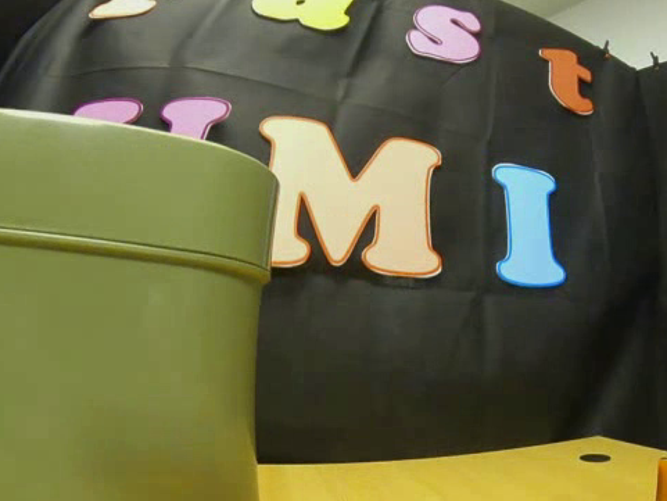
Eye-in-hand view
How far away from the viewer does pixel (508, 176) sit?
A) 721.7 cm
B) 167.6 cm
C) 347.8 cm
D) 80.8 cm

D) 80.8 cm

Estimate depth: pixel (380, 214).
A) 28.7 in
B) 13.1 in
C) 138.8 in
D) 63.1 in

A) 28.7 in

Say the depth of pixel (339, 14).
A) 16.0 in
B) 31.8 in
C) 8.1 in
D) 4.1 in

B) 31.8 in

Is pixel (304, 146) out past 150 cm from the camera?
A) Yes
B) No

B) No

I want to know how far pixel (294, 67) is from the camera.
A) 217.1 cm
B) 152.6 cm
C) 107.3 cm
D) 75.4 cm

D) 75.4 cm

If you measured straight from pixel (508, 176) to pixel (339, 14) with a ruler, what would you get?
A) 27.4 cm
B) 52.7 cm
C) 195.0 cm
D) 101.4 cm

B) 52.7 cm

